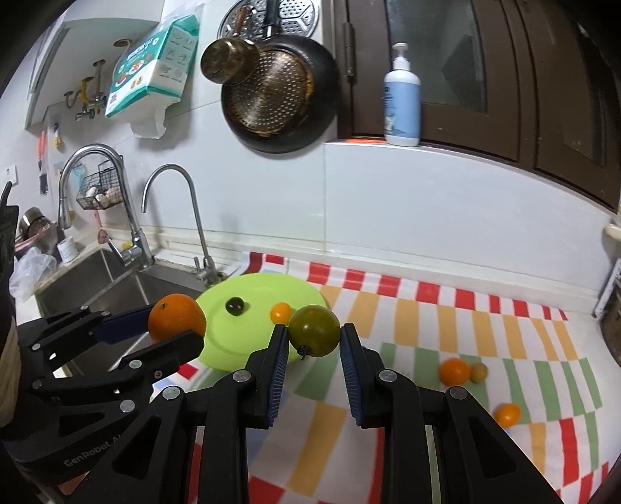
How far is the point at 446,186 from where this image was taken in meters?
0.330

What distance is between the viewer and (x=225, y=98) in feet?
1.066

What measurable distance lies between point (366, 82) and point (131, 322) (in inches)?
19.10

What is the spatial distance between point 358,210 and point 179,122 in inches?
17.83

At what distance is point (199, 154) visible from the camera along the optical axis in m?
0.444

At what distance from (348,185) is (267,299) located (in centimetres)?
23.7

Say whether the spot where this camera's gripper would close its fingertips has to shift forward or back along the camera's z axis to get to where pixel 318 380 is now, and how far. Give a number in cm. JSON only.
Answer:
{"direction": "forward", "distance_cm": 13.7}

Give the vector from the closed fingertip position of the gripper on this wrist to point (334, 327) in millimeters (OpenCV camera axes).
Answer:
(9, -6, -12)

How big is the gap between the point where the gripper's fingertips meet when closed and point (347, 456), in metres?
0.162

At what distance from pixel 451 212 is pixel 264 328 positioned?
0.353 meters

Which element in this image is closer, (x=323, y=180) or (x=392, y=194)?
(x=392, y=194)

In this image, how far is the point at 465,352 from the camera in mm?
280

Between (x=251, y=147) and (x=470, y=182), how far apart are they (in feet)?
1.277

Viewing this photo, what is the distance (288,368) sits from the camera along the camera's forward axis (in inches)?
11.11

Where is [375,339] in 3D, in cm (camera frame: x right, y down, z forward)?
(8.6, 10.3, 32.2)

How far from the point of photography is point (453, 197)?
33.4 cm

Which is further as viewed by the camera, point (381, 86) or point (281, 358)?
point (381, 86)

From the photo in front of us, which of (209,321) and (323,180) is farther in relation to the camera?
(323,180)

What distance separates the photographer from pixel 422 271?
1.318ft

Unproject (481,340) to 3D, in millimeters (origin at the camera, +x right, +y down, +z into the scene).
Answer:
(261, 115, 293)

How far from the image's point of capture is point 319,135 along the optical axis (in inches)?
13.73

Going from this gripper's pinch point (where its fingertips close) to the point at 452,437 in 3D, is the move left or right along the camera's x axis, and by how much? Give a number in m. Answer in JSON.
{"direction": "right", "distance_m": 0.040}

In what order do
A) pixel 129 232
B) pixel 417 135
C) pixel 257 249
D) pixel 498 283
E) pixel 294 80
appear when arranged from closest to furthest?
1. pixel 294 80
2. pixel 417 135
3. pixel 498 283
4. pixel 257 249
5. pixel 129 232

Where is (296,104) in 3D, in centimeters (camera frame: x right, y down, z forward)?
(-2.7, -24.6, 30.1)

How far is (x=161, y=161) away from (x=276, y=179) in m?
0.350

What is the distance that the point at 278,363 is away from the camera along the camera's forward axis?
91 mm

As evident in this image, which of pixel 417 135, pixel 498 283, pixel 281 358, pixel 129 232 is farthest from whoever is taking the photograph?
pixel 129 232
